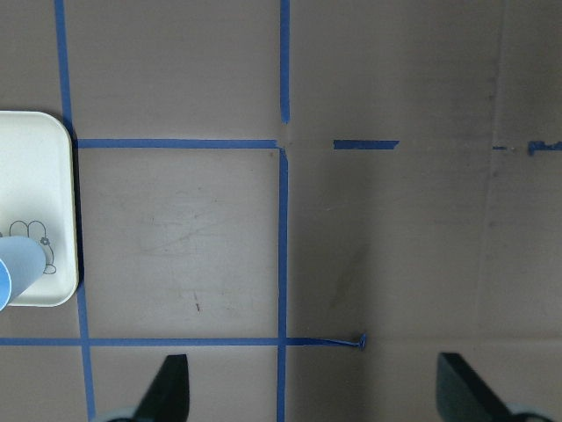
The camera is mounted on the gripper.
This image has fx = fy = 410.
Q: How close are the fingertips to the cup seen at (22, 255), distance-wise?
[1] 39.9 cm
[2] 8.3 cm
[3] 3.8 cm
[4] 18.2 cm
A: [1] 39.9 cm
